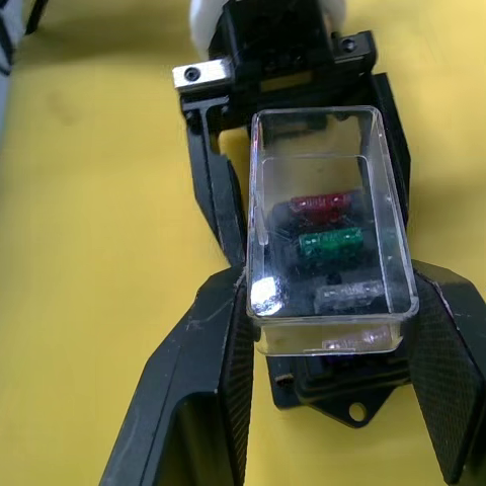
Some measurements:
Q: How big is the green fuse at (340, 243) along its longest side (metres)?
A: approximately 0.016 metres
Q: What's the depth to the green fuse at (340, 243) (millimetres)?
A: approximately 97 millimetres
